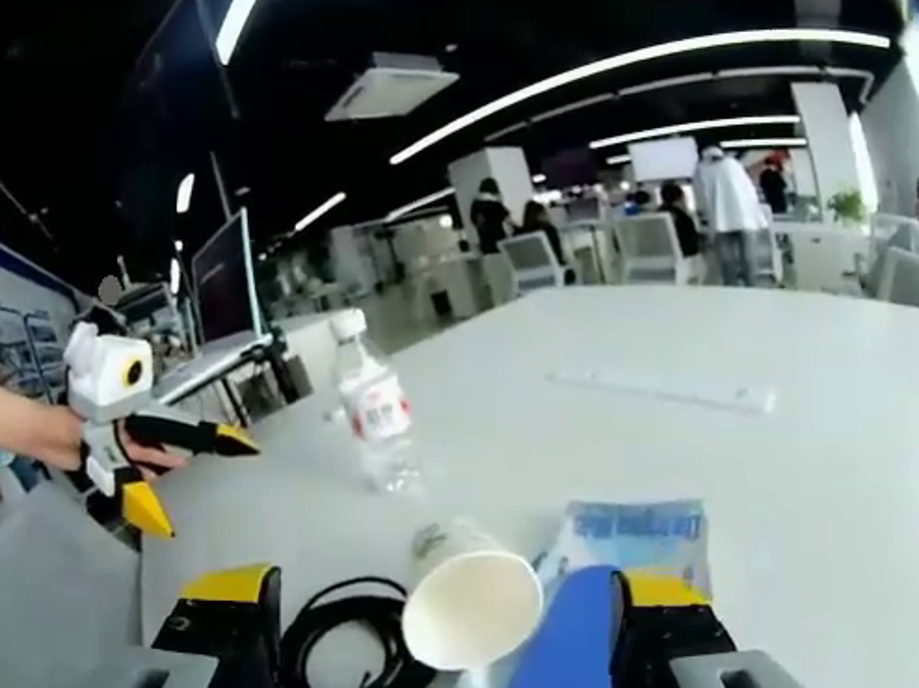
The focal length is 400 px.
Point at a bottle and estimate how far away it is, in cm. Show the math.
Pixel: (367, 382)
Opposite edges: (344, 412), (402, 392)
Apparent size = √((402 - 344)² + (412 - 392)²) = 61 px
Real size ≈ 5.6 cm
Depth = focal length · real size / apparent size = 400 · 5.6 / 61 = 36.7 cm
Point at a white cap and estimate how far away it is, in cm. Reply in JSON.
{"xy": [346, 322], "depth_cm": 33.1}
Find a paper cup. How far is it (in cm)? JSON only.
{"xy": [475, 601], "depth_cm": 17.2}
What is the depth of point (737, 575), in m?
0.177
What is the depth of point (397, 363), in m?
0.821
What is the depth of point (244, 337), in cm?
65.5
